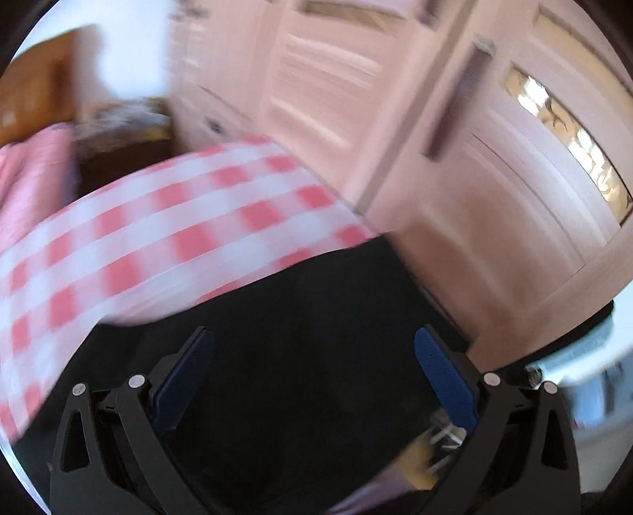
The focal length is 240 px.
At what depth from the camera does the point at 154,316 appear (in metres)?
0.234

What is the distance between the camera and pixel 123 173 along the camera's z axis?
998mm

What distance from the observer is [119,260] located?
0.253 meters

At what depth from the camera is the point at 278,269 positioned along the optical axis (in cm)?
32.2

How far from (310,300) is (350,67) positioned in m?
0.365

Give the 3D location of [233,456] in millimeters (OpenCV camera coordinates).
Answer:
(-80, 186, 170)

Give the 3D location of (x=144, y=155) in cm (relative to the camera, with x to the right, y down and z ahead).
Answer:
(-96.3, -59.3, 103.0)

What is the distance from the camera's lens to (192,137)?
91.2cm

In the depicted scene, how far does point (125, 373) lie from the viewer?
0.170m

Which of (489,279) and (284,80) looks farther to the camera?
(284,80)

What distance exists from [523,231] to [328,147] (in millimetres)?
354

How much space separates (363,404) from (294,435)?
0.261ft

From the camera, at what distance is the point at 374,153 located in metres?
0.360

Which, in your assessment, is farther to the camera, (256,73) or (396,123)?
(256,73)

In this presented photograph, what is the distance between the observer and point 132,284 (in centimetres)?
24.4

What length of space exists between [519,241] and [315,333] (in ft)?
0.950

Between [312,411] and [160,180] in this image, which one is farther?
[160,180]

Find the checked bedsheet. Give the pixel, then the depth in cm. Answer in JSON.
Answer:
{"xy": [158, 245], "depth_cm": 28.6}
